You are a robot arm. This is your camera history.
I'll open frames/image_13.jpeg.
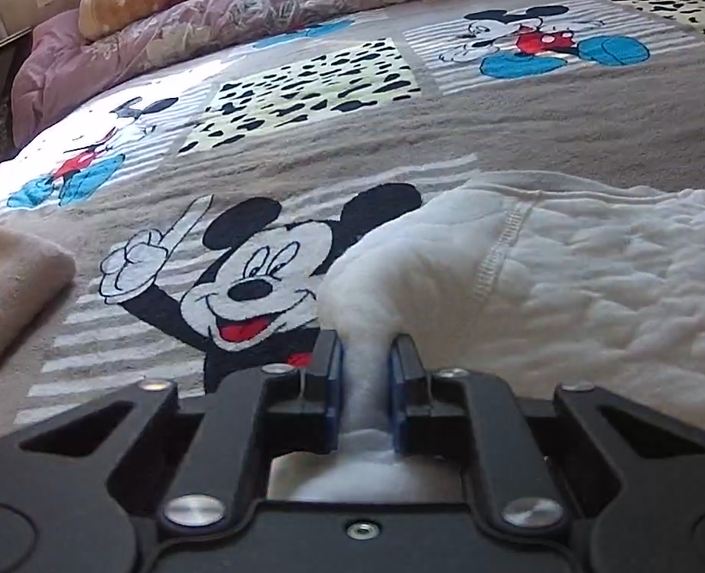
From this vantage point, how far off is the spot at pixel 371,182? 413 millimetres from the camera.
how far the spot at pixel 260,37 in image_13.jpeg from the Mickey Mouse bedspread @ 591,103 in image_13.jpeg Approximately 823 millimetres.
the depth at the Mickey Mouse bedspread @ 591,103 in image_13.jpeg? That's 431 millimetres.
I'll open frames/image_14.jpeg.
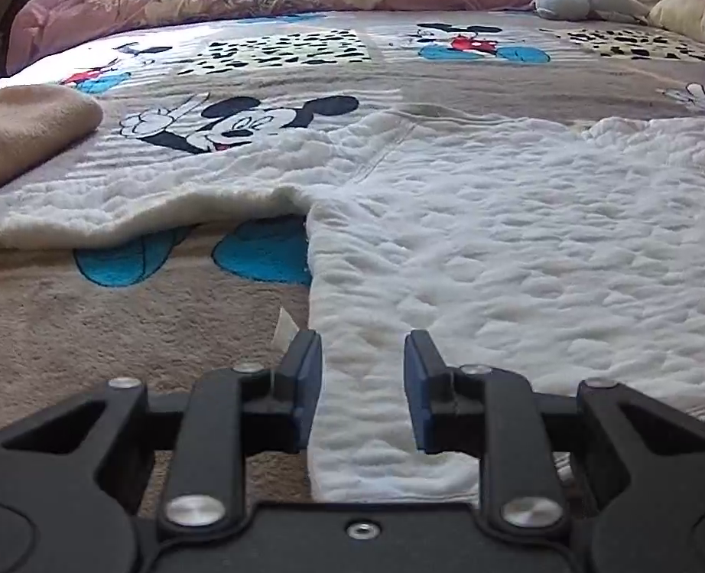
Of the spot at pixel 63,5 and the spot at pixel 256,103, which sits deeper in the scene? Farther: the spot at pixel 63,5
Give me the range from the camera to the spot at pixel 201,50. Looks like 908 millimetres.
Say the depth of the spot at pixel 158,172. I'd estimate 372 millimetres.
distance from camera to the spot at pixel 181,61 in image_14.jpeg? Roughly 816 millimetres from the viewpoint.
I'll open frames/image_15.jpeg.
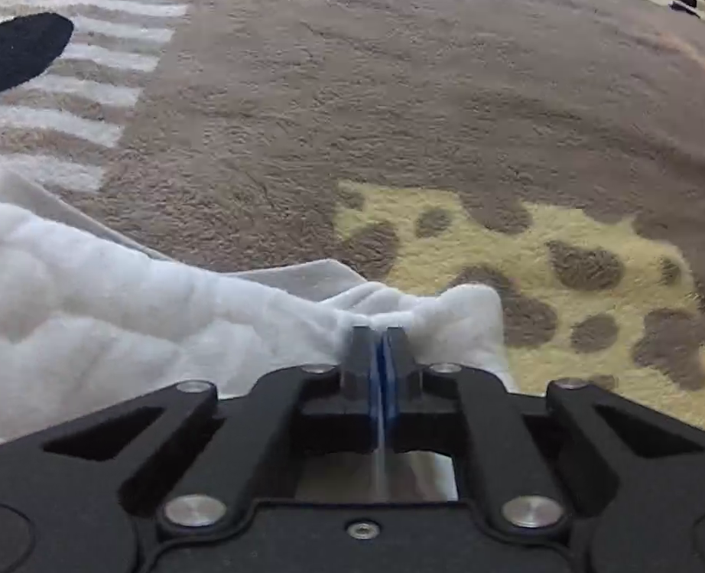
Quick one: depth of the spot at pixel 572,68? That's 280 millimetres.
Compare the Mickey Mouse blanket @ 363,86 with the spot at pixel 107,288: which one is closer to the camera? The spot at pixel 107,288, it seems.
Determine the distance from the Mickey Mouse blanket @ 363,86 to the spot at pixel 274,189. I'd say 75 millimetres.
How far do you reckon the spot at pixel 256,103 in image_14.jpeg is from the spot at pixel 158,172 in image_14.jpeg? Just about 229 millimetres.
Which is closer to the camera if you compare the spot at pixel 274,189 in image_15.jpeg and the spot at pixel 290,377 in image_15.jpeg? Going with the spot at pixel 290,377 in image_15.jpeg.
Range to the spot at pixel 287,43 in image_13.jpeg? Depth: 955 millimetres.
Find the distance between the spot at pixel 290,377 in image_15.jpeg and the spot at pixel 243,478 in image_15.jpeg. Around 33 millimetres, point to point.
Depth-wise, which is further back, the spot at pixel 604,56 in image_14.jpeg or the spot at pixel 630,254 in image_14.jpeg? The spot at pixel 604,56 in image_14.jpeg lies farther out.
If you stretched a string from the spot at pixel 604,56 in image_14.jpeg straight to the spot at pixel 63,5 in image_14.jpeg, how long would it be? About 1326 millimetres.
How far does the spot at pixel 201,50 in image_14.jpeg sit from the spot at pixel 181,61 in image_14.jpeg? Looks like 110 millimetres.
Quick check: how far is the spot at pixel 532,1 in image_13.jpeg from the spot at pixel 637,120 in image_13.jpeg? The distance is about 549 millimetres.
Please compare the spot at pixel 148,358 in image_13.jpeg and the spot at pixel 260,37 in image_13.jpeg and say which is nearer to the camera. The spot at pixel 148,358 in image_13.jpeg, I think.
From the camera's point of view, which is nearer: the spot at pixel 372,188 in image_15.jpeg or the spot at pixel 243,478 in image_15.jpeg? The closer one is the spot at pixel 243,478 in image_15.jpeg.
